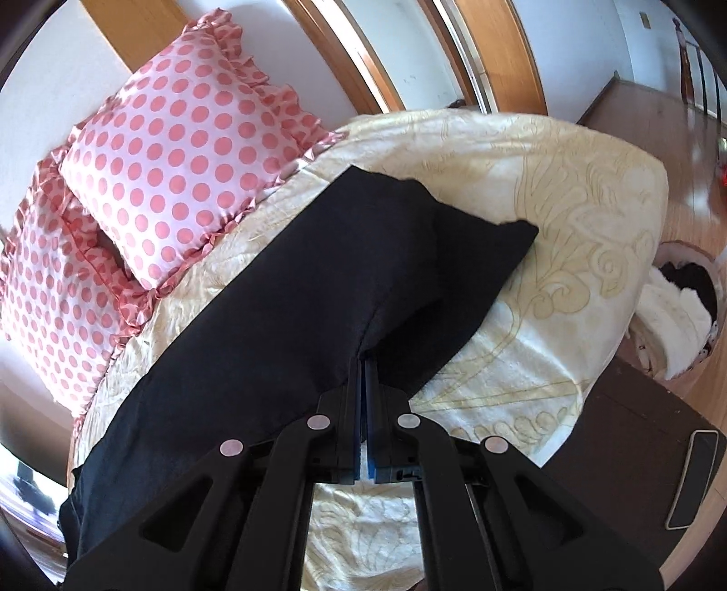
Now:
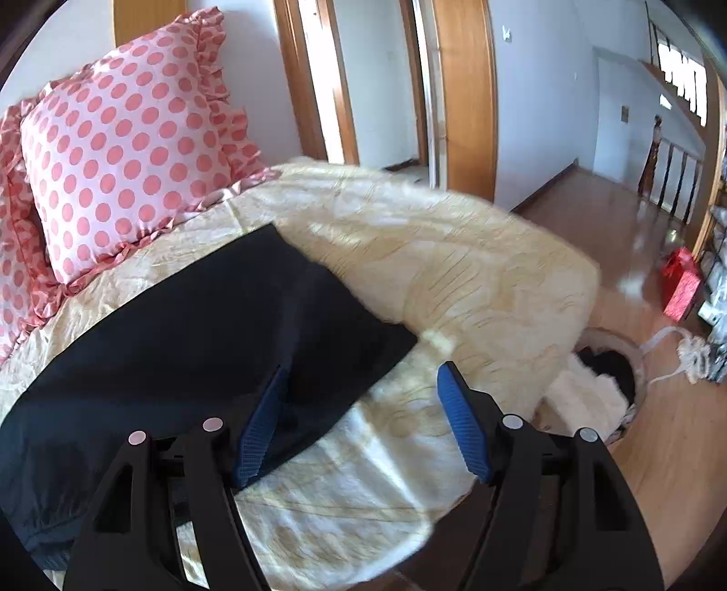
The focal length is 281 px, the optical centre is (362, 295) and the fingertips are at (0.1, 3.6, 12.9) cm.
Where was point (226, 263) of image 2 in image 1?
[326, 211]
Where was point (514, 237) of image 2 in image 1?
[588, 143]
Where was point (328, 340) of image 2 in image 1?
[459, 247]
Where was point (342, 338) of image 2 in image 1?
[471, 243]
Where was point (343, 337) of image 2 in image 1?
[471, 242]
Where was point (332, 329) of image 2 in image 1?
[460, 238]
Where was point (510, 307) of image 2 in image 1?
[602, 201]
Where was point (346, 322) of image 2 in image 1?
[468, 232]
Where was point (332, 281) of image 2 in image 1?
[441, 205]
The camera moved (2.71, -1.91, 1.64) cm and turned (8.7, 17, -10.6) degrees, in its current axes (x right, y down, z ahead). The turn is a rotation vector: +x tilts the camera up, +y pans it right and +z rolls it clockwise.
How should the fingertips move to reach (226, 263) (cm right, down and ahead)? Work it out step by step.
Match in image 1: (326, 211)
Lens distortion: too large to triangulate
Estimated depth ≈ 19.5 cm
Right of the camera ≈ -10.3 cm
Down from the camera ≈ -2.4 cm
From the fingertips = (right, down, depth) - fingertips = (-10.3, -2.4, 19.5) - (0.1, 3.6, 12.9) = (-10.4, -6.0, 6.6) cm
Between the fingers? no
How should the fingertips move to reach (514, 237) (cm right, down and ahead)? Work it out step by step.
Match in image 1: (588, 143)
Lens distortion: too large to triangulate
Estimated depth ≈ 19.4 cm
Right of the camera ≈ 11.9 cm
Down from the camera ≈ -4.5 cm
From the fingertips = (right, down, depth) - fingertips = (11.9, -4.5, 19.4) - (0.1, 3.6, 12.9) = (11.8, -8.1, 6.5) cm
Between the fingers? no
